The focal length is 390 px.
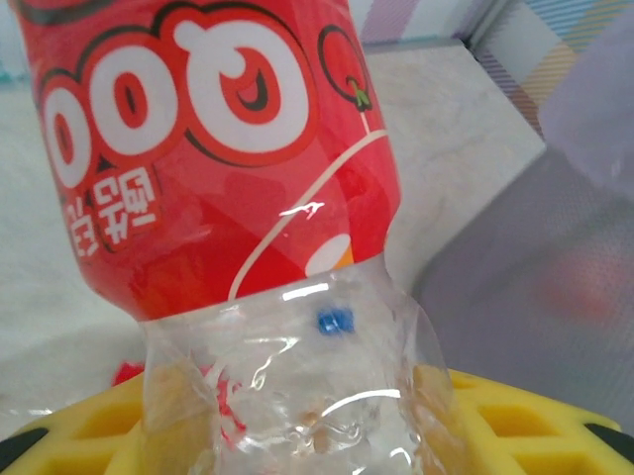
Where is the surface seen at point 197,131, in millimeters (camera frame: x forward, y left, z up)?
(68, 20, 19)

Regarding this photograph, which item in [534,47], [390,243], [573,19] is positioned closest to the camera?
[390,243]

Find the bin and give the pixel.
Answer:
(565, 287)

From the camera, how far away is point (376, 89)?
1.708ft

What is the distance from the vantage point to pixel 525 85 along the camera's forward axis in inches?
25.55

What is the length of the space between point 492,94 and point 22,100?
2.003 feet

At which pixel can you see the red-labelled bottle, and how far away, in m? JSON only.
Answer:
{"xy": [218, 148], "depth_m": 0.068}

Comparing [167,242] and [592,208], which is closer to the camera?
[167,242]

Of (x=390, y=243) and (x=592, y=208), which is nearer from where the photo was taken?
(x=592, y=208)

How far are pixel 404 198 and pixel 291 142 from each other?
1.274 feet

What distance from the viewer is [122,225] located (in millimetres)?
72

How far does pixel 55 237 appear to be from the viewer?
314 millimetres

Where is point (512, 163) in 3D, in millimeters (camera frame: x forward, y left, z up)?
(532, -277, 103)

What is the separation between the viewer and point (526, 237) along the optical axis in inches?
9.71

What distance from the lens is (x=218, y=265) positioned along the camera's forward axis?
0.233 feet

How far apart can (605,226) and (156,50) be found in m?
0.216

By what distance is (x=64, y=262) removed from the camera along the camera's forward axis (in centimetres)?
30.7

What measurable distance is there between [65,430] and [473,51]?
78.8cm

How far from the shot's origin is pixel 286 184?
0.071m
